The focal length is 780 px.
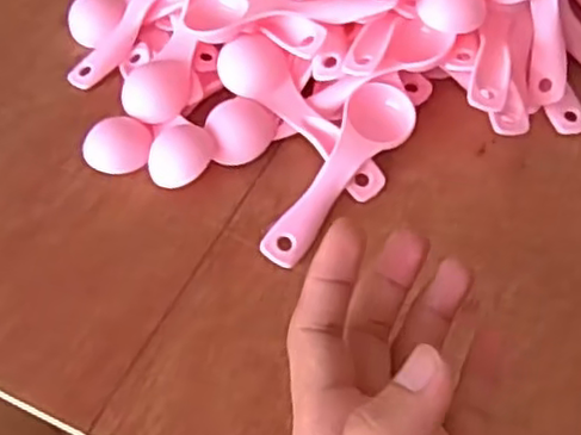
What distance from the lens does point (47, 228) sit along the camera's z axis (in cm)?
40.4

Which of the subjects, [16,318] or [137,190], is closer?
[16,318]

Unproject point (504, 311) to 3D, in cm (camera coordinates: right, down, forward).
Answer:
(10.0, 4.4, 36.5)

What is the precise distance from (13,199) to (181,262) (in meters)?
0.101

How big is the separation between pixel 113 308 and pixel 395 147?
16.5 centimetres

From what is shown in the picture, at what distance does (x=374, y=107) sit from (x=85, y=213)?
161 millimetres

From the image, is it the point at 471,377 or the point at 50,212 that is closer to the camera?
the point at 471,377

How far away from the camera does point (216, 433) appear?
336mm

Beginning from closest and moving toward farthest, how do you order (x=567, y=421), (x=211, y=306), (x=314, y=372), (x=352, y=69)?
(x=314, y=372) → (x=567, y=421) → (x=211, y=306) → (x=352, y=69)

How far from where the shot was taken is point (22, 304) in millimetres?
379

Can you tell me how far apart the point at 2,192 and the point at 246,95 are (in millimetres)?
139

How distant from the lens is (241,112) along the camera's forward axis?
423mm

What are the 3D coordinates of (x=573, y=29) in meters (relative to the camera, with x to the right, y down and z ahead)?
(0.169, -0.113, 0.462)

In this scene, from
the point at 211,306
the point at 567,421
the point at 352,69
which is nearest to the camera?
the point at 567,421

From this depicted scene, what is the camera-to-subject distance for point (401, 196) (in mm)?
405

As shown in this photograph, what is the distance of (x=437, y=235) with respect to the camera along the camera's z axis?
0.390 metres

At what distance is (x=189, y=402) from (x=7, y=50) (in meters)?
0.265

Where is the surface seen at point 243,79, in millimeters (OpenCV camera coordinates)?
(-25, -75, 426)

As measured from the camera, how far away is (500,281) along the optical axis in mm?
374

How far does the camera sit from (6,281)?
384mm

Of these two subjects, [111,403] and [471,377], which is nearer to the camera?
[471,377]

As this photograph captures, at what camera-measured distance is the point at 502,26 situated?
1.431 ft

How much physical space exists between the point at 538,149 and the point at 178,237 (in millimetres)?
197
